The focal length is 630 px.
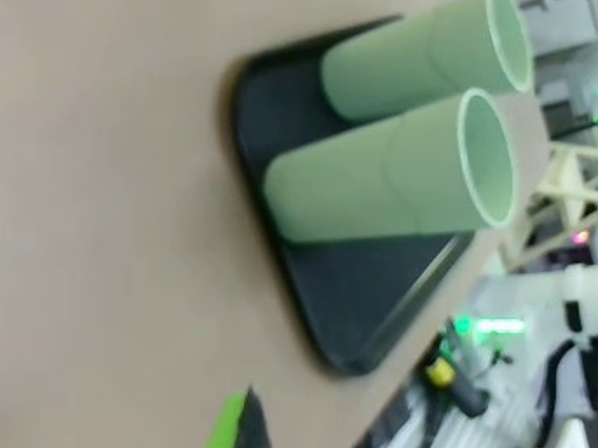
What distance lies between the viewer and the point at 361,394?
0.510 metres

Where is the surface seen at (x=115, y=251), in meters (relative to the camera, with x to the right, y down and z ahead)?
(-0.104, 0.017, 0.351)

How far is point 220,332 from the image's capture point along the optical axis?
40.5cm

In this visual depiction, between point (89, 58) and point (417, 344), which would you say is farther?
point (417, 344)

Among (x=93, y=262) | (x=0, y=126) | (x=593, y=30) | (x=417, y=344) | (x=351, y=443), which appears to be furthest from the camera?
(x=593, y=30)

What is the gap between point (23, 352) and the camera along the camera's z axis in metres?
0.297

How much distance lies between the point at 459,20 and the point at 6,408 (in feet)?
1.257

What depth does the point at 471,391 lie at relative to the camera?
0.889 meters

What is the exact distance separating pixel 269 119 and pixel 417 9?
321mm

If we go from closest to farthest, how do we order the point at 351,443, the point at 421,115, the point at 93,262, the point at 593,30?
1. the point at 93,262
2. the point at 421,115
3. the point at 351,443
4. the point at 593,30

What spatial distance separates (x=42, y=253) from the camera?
31.3 cm

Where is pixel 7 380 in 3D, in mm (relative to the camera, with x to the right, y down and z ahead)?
(-145, 79, 287)

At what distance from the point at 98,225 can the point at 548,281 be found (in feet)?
2.635

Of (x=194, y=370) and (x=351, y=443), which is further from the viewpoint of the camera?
(x=351, y=443)

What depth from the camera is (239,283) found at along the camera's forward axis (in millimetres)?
424

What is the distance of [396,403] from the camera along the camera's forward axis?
793 mm

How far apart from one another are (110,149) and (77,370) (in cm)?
12.5

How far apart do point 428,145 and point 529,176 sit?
624 mm

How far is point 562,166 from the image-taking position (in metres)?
2.051

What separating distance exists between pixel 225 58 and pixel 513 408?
939 mm

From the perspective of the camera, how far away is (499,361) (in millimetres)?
1004

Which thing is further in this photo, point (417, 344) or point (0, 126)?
point (417, 344)

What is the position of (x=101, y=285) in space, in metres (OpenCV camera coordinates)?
(-0.109, 0.035, 0.340)
